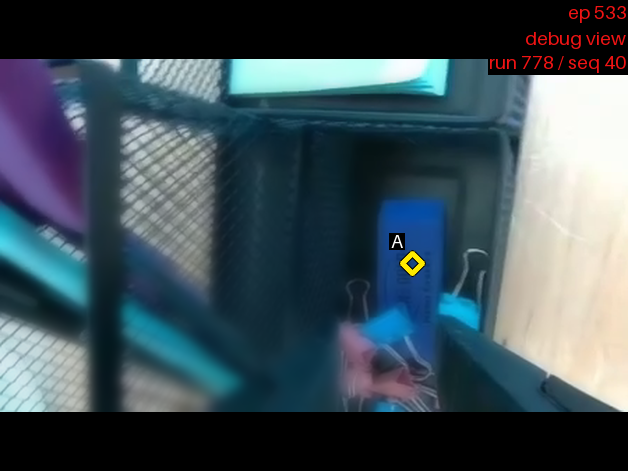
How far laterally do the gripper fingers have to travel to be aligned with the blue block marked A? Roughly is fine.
15 millimeters to the right.
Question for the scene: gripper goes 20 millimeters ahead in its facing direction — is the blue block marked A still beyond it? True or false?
True.
